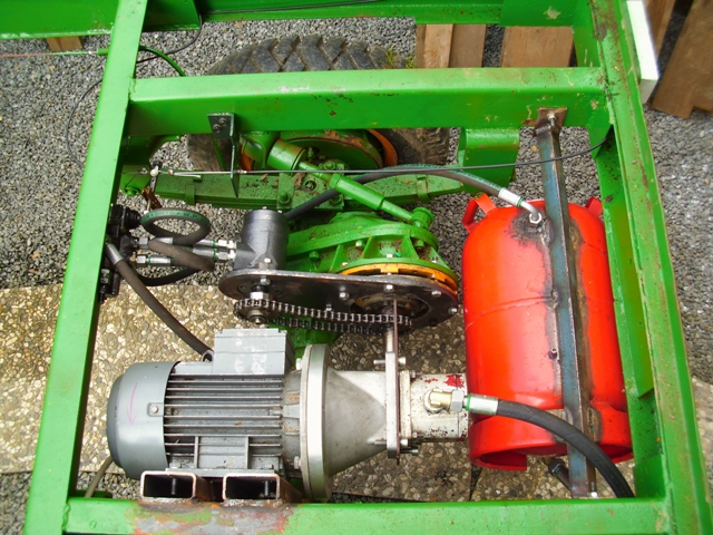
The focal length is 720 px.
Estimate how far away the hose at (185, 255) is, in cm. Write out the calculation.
Edges: (147, 243), (214, 269)
True size: about 12.4 cm
Size in pixels = sqrt((214 - 147)^2 + (269 - 243)^2) = 72 px
Distance from the camera = focal length * true size / size in pixels = 720 * 12.4 / 72 = 124.0 cm
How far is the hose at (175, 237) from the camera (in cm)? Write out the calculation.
Edges: (140, 221), (210, 230)
True size: about 12.7 cm
Size in pixels = sqrt((210 - 140)^2 + (230 - 221)^2) = 71 px
Distance from the camera = focal length * true size / size in pixels = 720 * 12.7 / 71 = 128.8 cm
